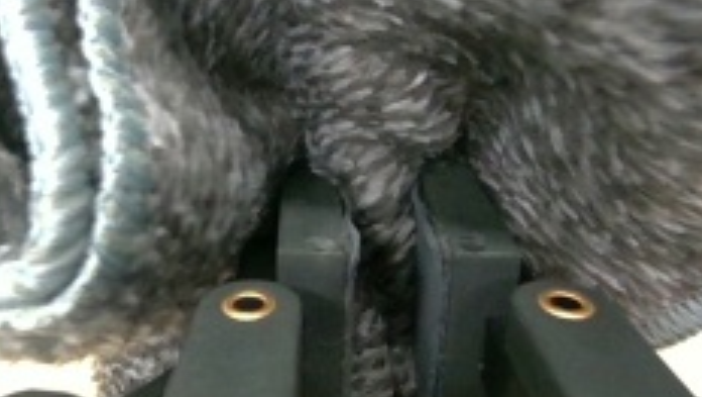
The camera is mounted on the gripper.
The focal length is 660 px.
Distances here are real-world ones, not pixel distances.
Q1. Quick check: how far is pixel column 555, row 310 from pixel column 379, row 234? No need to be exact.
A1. Straight line: 0.03m.

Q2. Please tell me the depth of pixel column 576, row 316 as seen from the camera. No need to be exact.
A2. It's roughly 0.07m from the lens.

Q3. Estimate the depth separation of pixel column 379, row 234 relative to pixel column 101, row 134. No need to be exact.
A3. I'd say 0.03m.

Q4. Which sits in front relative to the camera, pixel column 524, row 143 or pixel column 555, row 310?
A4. Pixel column 555, row 310, it seems.

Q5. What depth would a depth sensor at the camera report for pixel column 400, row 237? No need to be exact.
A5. 0.10m, roughly.

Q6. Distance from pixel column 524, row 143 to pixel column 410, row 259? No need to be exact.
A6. It comes to 0.02m.

